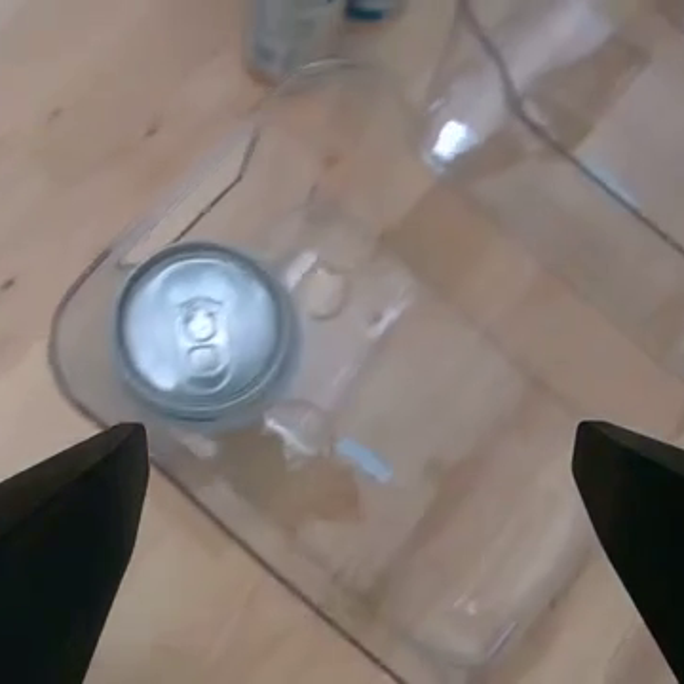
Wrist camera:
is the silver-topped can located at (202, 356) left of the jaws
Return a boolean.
true
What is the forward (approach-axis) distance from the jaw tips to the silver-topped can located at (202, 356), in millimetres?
approximately 86 mm
